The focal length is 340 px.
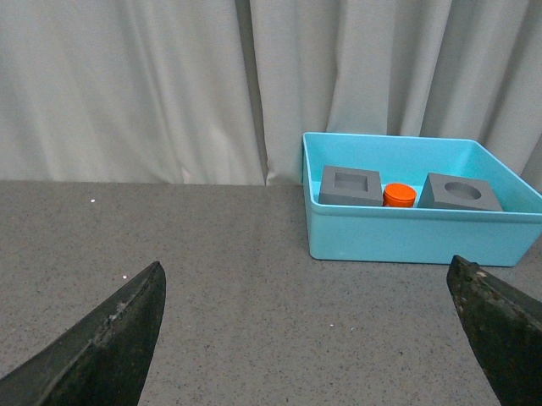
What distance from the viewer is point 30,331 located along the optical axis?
380mm

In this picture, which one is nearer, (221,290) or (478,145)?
(221,290)

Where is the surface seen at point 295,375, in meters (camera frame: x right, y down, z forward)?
(0.026, 0.172, 0.347)

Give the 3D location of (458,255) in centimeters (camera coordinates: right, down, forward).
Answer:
(26.4, 6.6, 47.1)

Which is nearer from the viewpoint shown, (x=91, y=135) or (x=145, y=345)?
(x=145, y=345)

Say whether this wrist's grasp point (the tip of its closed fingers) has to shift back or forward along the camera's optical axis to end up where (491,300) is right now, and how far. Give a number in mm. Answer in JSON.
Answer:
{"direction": "back", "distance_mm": 21}

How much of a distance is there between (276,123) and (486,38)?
353 mm

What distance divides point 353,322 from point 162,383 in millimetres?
222

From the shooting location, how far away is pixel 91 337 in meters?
0.07

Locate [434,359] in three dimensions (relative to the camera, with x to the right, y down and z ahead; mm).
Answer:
(179, 164, 364)

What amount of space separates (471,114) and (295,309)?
47.8cm

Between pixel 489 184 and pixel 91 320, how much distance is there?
1.911ft

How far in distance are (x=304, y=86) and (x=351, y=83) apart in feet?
0.26

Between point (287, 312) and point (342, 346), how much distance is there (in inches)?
2.96

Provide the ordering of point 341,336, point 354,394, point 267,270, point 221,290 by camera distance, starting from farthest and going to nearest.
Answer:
point 267,270
point 221,290
point 341,336
point 354,394

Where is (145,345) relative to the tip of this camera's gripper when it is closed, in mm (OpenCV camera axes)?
(-42, 16, -17)

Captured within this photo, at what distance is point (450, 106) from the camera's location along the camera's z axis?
0.60 meters

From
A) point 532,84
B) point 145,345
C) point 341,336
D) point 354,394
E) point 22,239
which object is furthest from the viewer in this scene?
point 532,84

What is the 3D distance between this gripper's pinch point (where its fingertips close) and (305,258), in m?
0.40

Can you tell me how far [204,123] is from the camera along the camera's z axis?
1.949 ft

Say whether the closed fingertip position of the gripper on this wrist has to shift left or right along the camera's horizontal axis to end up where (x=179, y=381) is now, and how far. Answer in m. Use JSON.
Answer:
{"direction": "left", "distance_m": 0.102}

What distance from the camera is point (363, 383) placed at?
340 mm

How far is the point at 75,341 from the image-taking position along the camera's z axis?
67mm

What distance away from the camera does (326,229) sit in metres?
0.45

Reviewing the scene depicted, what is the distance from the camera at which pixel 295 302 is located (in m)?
0.43

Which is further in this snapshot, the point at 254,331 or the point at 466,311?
the point at 254,331

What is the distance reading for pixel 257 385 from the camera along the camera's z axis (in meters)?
0.34
